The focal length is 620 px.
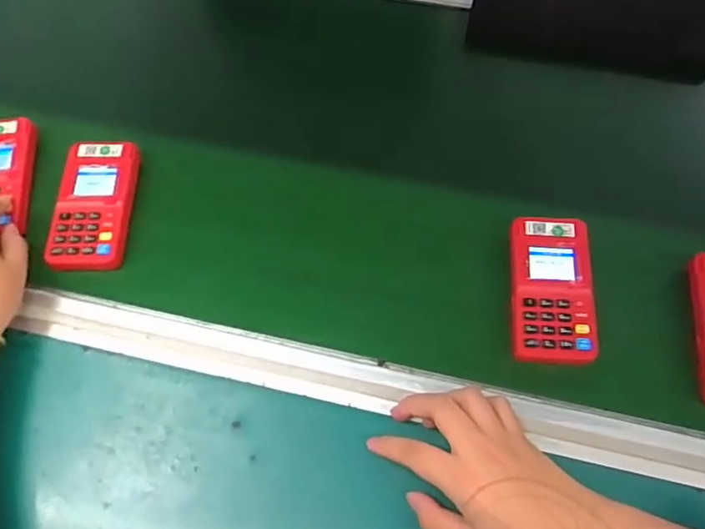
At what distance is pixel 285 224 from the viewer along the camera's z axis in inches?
21.34

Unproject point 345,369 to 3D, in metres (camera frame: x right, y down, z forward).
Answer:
(-0.005, 0.083, 0.491)

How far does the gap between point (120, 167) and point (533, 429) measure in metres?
0.414

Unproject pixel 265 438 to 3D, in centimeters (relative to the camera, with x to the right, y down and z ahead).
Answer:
(-6.5, 13.0, 46.2)

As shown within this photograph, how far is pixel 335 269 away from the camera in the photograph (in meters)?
0.528

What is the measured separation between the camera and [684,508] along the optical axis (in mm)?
426

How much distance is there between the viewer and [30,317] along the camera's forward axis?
512mm

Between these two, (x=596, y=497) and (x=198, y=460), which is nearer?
(x=596, y=497)

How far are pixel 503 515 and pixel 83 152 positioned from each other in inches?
18.18

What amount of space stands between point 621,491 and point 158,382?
355mm

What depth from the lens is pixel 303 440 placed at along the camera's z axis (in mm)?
459

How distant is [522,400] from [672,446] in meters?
0.110

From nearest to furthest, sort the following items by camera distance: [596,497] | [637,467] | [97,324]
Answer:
[596,497] < [637,467] < [97,324]

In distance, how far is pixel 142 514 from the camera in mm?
446

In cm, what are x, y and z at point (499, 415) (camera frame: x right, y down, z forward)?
(10.4, 10.7, 43.6)

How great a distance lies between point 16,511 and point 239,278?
239 millimetres

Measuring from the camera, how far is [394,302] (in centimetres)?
51.7

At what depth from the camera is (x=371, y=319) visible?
0.519 metres

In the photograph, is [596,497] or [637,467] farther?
[637,467]

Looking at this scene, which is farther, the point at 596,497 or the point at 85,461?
the point at 85,461

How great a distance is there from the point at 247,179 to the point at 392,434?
25.5 centimetres

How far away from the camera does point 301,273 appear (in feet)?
1.761

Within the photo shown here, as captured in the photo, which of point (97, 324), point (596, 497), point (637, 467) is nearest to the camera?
point (596, 497)
